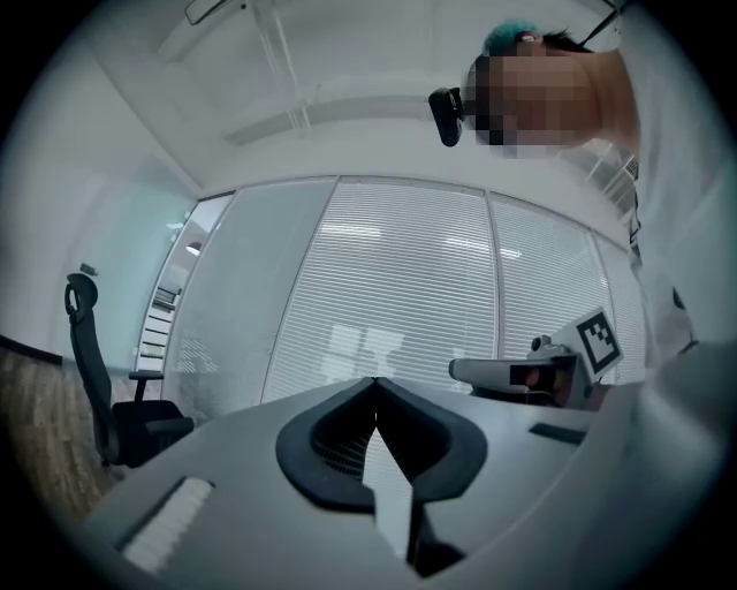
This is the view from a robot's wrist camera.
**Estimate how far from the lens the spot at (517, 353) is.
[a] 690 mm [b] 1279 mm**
a

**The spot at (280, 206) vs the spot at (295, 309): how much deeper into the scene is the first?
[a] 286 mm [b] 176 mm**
a

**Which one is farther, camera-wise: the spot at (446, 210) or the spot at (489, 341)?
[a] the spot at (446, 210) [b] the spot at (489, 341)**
a

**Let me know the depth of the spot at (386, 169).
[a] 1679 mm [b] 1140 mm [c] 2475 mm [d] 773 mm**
b

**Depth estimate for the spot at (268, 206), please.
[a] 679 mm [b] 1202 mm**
b

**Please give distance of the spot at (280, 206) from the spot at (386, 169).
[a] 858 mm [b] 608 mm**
a

